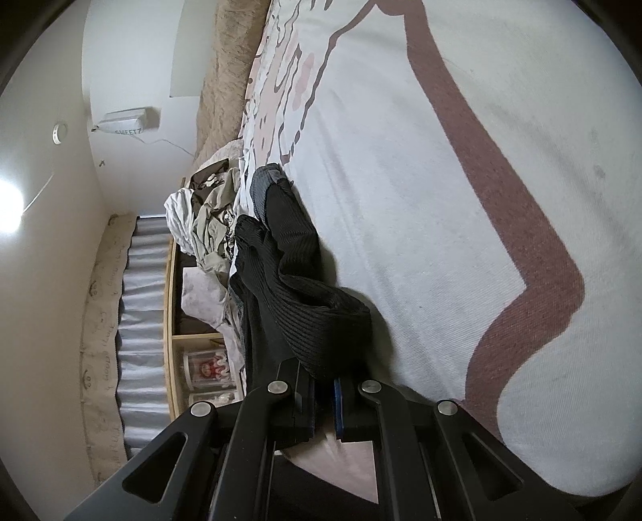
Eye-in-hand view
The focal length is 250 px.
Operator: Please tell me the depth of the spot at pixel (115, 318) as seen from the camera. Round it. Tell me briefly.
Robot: 100 centimeters from the camera.
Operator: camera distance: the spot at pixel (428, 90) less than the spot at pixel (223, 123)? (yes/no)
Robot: Yes
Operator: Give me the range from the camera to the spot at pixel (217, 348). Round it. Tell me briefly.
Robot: Maybe 95 centimeters.
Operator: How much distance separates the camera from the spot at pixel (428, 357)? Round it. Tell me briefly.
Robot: It's about 7 centimeters away.
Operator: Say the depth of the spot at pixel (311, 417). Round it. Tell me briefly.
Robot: Its depth is about 7 centimeters.
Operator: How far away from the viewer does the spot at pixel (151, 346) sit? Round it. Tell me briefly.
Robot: The spot at pixel (151, 346) sits about 104 centimeters away.
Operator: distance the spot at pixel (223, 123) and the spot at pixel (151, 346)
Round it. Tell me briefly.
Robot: Just about 115 centimeters.
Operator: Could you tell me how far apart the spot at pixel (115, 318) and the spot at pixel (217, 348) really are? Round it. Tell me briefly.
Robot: They're about 72 centimeters apart.
